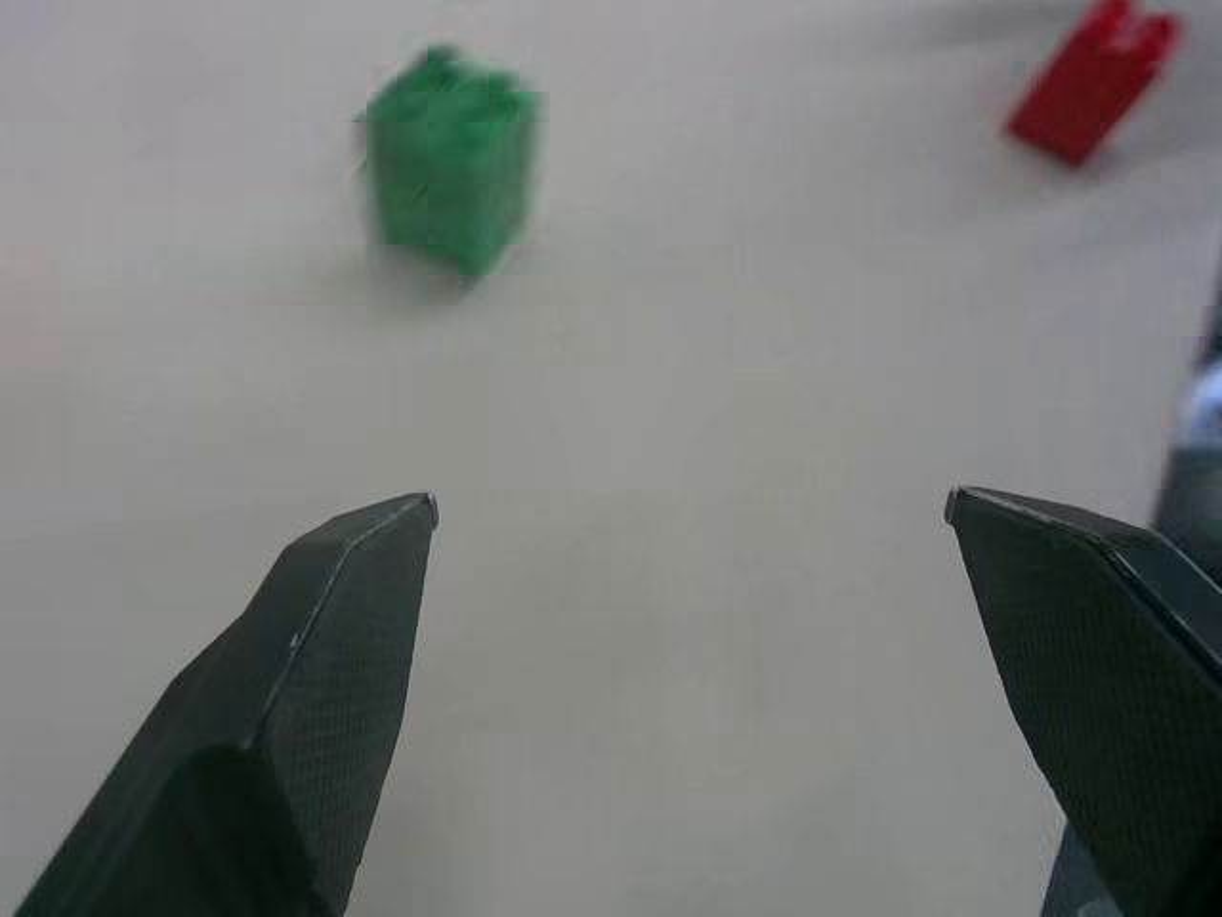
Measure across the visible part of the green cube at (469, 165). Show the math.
Real size ≈ 4.6 cm
Opposite edges: (364, 124), (530, 189)
Apparent size = √((530 − 364)² + (189 − 124)²) = 178 px
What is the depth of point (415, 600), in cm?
9.3
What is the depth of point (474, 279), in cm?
20.4
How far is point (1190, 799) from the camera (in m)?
0.060
